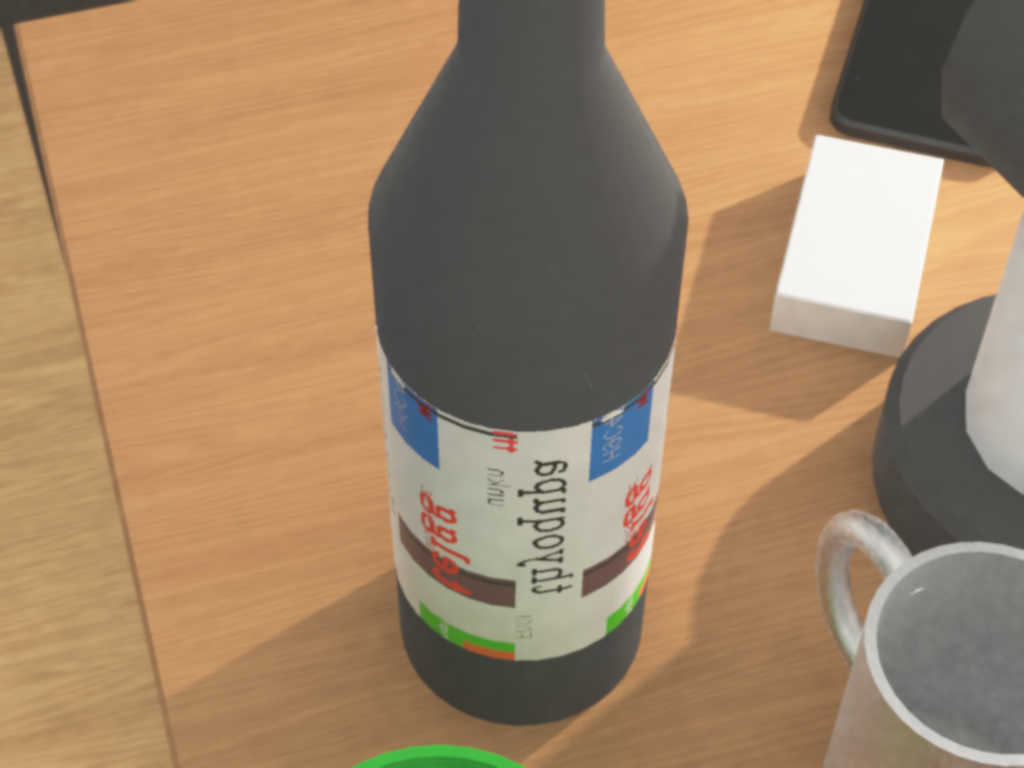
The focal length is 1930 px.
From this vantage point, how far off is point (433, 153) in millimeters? 425 millimeters.
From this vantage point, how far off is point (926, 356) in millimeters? 624 millimeters.
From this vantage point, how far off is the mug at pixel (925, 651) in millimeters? 551 millimeters.
